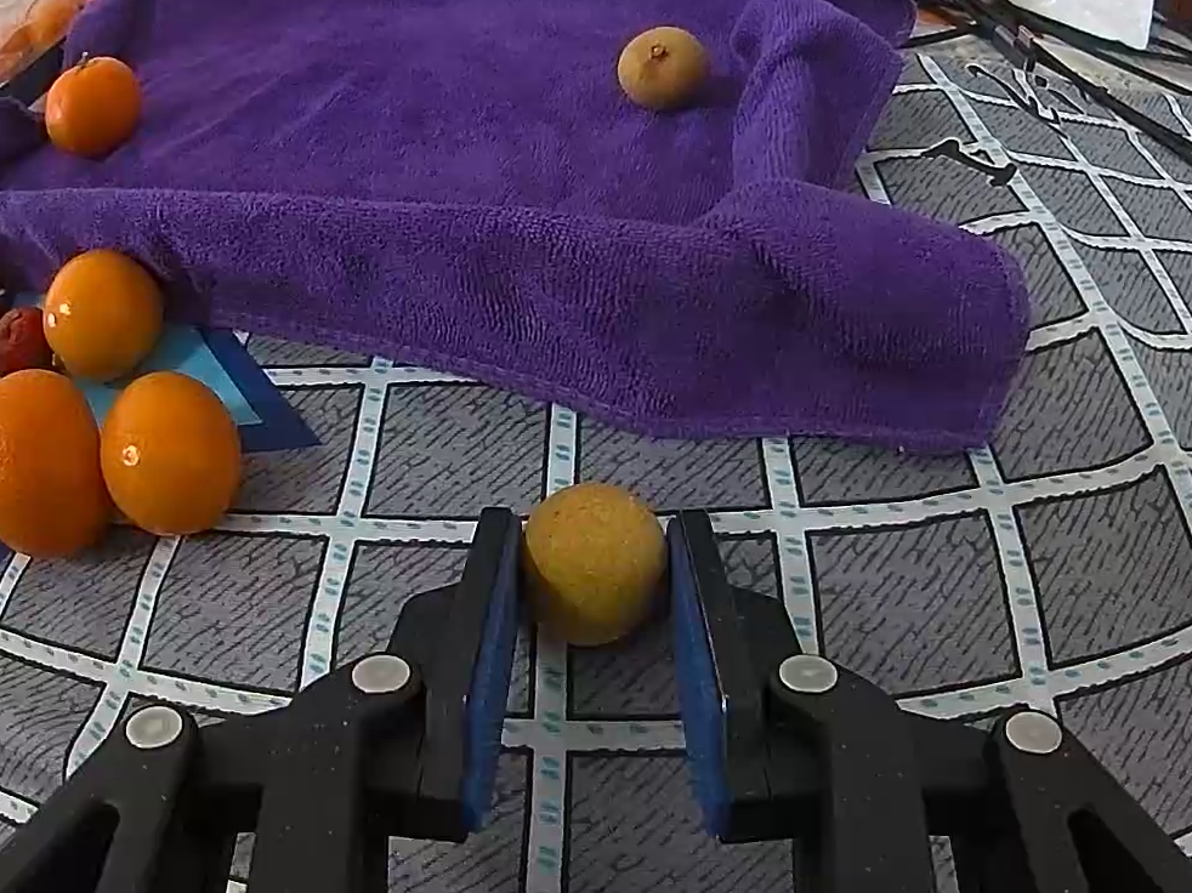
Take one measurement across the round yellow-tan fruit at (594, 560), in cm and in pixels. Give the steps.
Actual size ≈ 2.5 cm
Opposite edges: (591, 482), (599, 643)
Size in the image = √((599 - 591)² + (643 - 482)²) = 161 px
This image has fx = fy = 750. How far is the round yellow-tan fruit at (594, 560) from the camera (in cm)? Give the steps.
Distance from the camera = focal length × actual size / size in the image = 750 × 2.5 / 161 = 11.6 cm
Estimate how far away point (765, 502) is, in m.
0.137
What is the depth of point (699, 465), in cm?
14.5
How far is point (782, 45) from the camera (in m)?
0.183
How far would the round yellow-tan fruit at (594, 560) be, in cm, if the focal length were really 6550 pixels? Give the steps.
Distance from the camera = focal length × actual size / size in the image = 6550 × 2.5 / 161 = 101.7 cm
